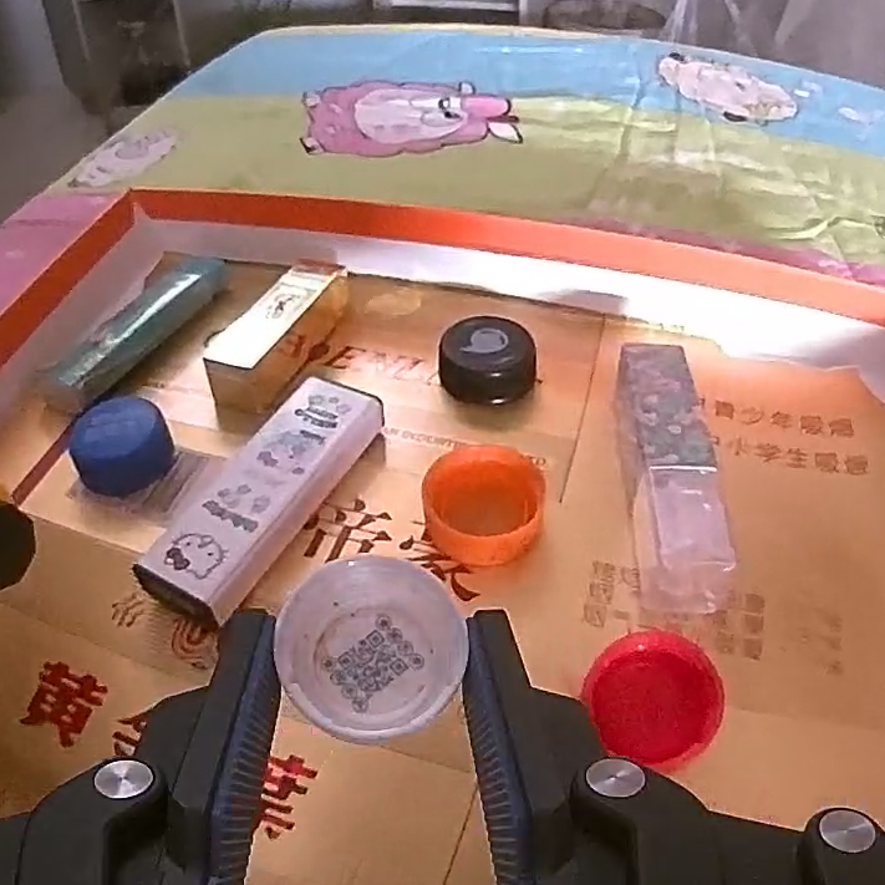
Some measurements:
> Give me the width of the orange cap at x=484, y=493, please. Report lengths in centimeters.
2.9 cm
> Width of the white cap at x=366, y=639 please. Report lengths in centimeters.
3.0 cm
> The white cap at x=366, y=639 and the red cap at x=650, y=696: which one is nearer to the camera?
the white cap
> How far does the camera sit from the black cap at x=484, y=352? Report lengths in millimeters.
225 mm
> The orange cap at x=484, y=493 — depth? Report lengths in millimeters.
190 mm
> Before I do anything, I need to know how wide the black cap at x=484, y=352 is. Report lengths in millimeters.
29 mm
